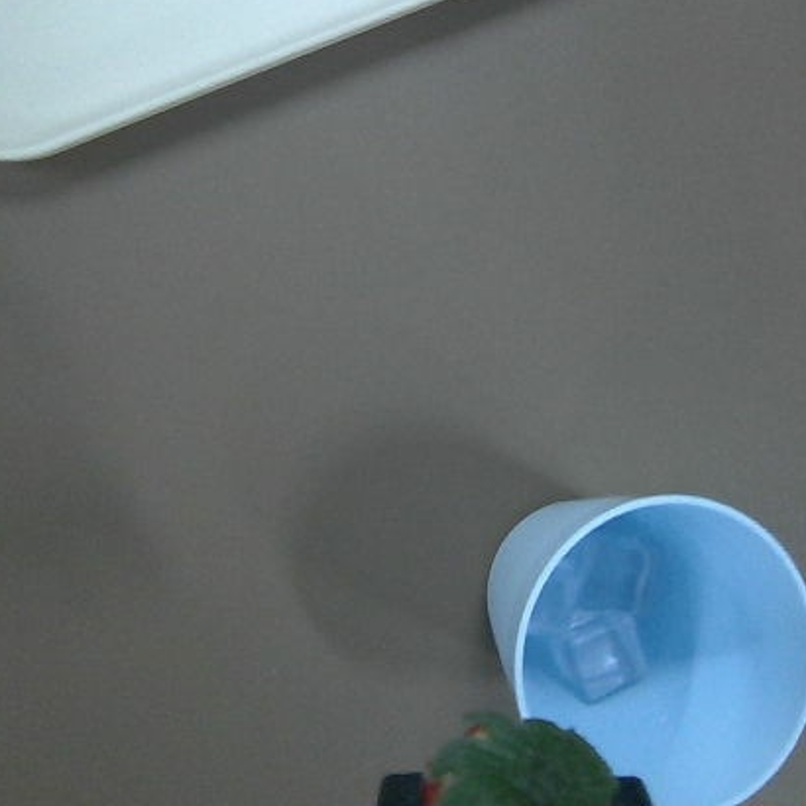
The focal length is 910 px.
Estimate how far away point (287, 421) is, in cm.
28.8
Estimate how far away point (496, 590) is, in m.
0.273
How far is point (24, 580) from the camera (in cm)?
27.1
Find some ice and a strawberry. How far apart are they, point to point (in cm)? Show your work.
Ice: pixel (596, 649), depth ≈ 28.3 cm
Strawberry: pixel (518, 767), depth ≈ 13.8 cm
Offset in the image plane ≈ 4.7 cm
Depth offset = 28.3 - 13.8 = 14.5 cm
Distance = sqrt(offset in the image plane^2 + depth offset^2) = sqrt(4.7^2 + 14.5^2) = 15.2 cm
